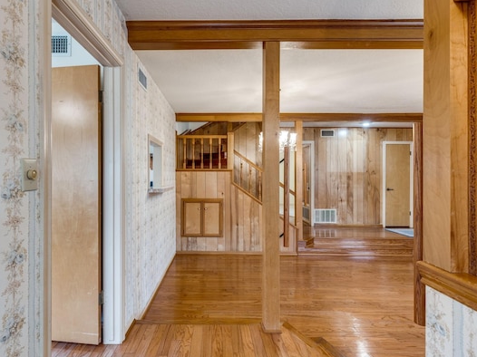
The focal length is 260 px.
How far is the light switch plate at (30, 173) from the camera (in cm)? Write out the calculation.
Edge pixels: (29, 158), (29, 191)
True size: about 12.4 cm
Apparent size = 191 - 158 = 33 px
Distance = focal length * true size / apparent size = 260 * 12.4 / 33 = 97.7 cm
